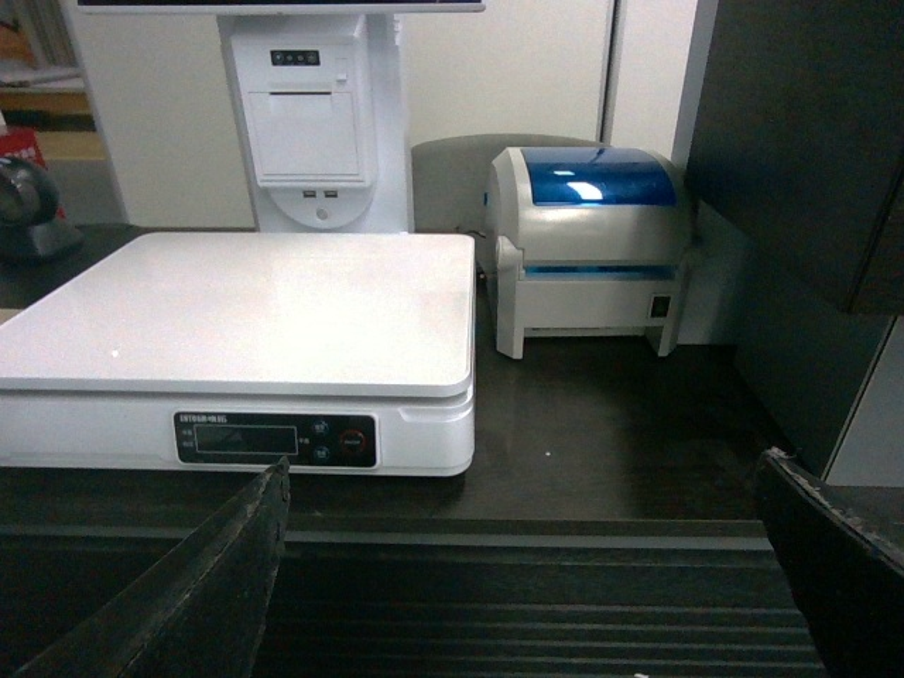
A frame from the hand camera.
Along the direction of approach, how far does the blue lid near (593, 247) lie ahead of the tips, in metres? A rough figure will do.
0.39 metres
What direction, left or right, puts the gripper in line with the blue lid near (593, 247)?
Right
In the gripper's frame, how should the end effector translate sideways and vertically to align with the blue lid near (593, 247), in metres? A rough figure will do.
Right by 0.10 metres; down by 0.10 metres
